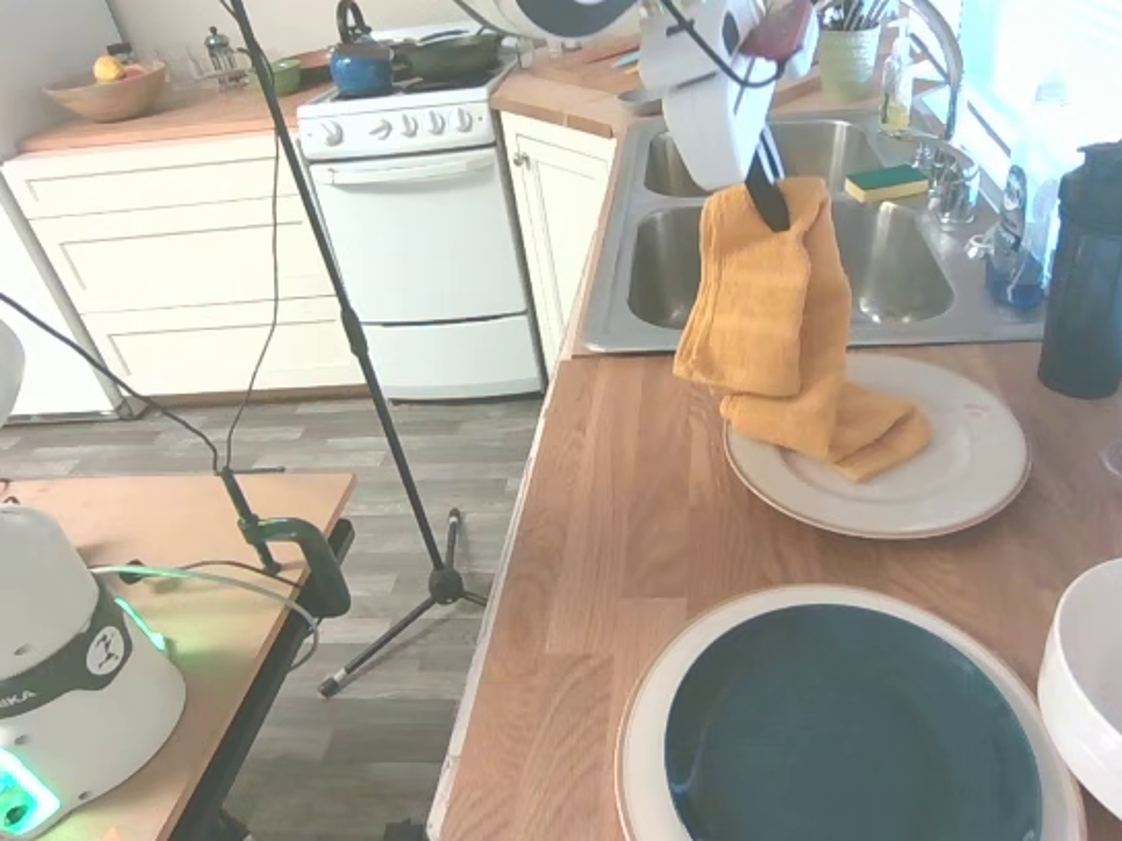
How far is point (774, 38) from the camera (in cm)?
68.4
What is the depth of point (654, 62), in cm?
55.1
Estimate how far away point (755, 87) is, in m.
0.624
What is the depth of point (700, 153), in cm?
57.0
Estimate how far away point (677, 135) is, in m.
0.568
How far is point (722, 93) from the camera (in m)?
0.544
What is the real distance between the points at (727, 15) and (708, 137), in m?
0.080
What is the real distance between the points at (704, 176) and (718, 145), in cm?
2.7
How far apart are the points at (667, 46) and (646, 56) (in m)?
0.017
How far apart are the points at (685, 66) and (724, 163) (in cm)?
7.1
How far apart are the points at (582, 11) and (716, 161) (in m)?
0.136
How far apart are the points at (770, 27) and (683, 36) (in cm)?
16.5
